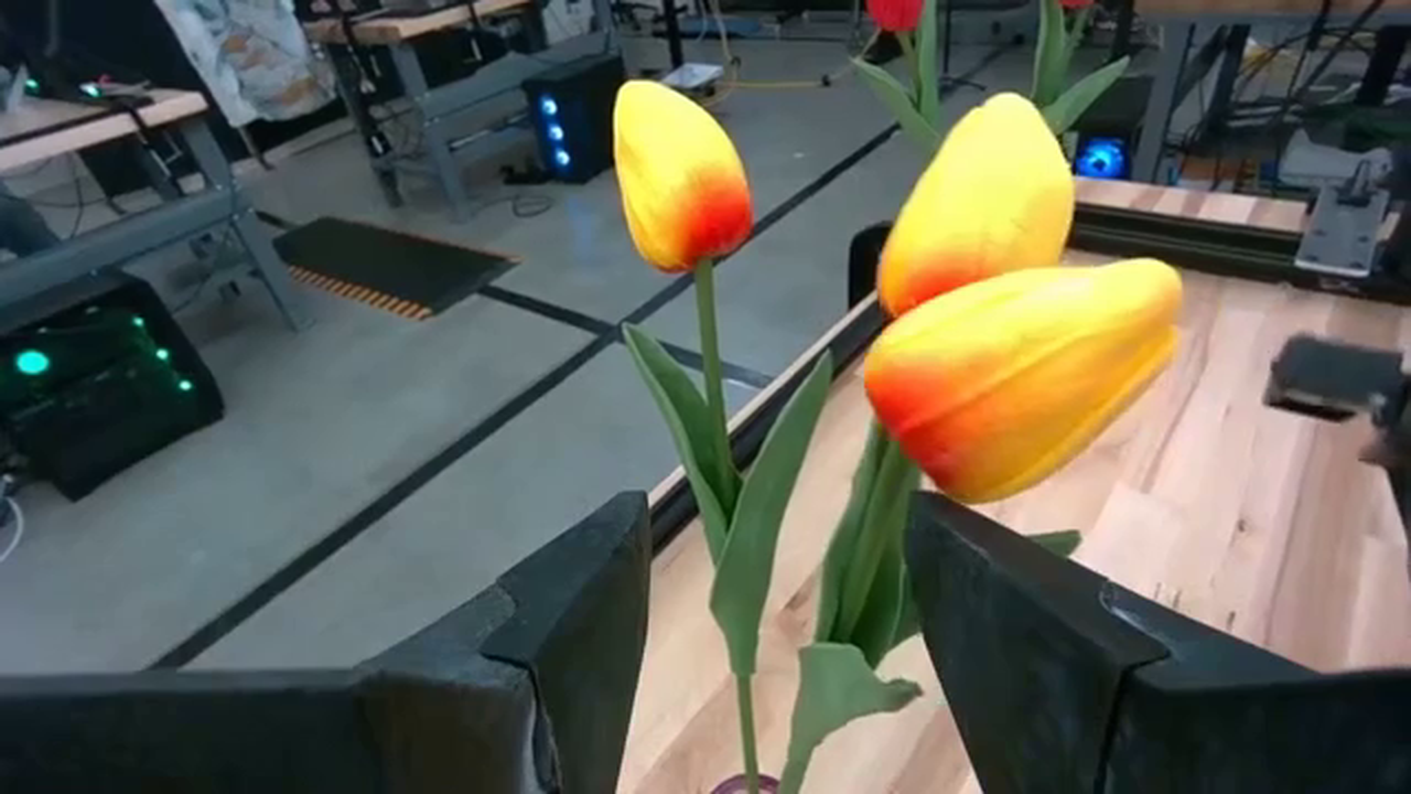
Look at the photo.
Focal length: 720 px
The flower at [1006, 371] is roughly three centimetres across.
